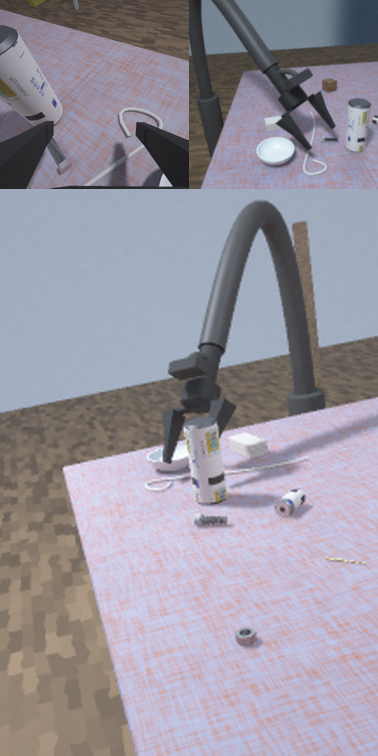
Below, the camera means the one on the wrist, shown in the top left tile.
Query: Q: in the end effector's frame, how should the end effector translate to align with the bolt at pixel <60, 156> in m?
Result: 0.041m left / 0.043m down.
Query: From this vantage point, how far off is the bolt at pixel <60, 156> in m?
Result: 0.164m.
